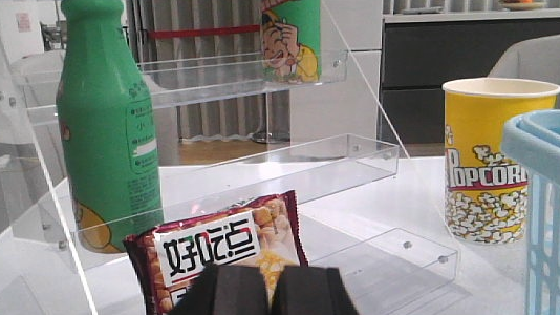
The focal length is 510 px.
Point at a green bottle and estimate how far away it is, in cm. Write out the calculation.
Position in the image: (105, 106)
Edges: (57, 109), (149, 96)
Apparent size = √((149 - 57)² + (109 - 96)²) = 93 px
Physical size ≈ 6.3 cm
Depth = focal length × physical size / apparent size = 510 × 6.3 / 93 = 34.5 cm
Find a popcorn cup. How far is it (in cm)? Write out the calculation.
Position in the image: (487, 183)
Edges: (501, 78), (501, 243)
Apparent size = 243 - 78 = 165 px
Physical size ≈ 19.6 cm
Depth = focal length × physical size / apparent size = 510 × 19.6 / 165 = 60.6 cm
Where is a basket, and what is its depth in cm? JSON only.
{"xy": [559, 146], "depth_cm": 30.5}
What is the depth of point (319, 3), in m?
0.540
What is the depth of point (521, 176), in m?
0.562
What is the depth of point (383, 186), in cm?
80.5
